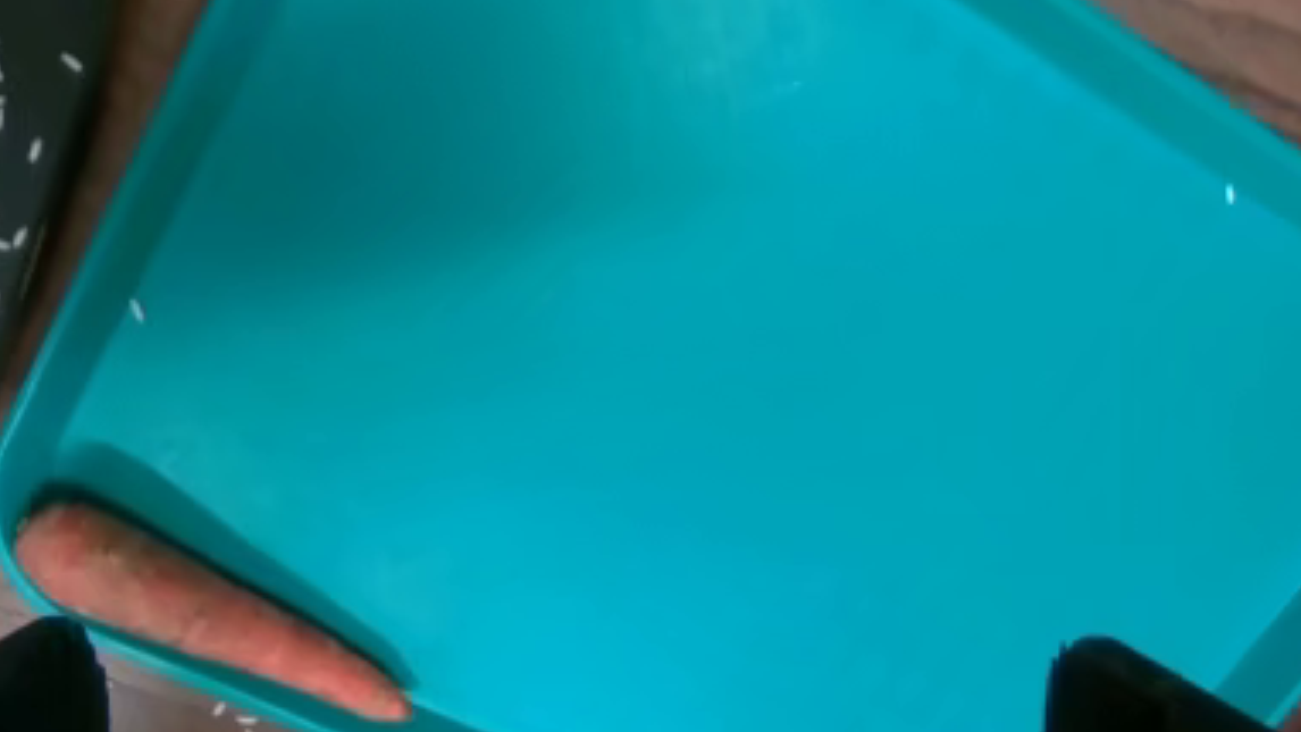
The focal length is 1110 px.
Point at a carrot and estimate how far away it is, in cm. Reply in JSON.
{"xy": [117, 577], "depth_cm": 30.8}
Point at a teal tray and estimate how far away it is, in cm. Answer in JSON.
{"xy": [761, 352], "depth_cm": 33.2}
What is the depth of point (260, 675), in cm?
34.0
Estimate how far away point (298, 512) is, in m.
0.335
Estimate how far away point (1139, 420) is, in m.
0.351
